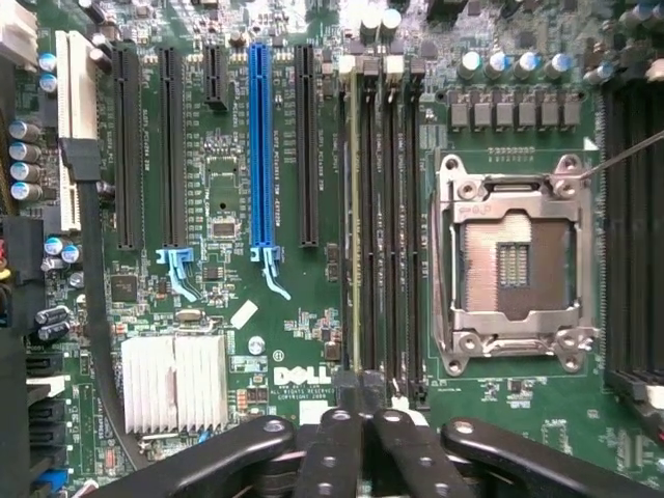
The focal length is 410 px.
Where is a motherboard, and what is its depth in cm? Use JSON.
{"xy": [342, 186], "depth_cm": 19.1}
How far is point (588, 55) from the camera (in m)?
0.19
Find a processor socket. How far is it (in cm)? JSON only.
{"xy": [510, 249], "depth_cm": 19.1}
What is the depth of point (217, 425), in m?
0.19
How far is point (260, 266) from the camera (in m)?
0.19
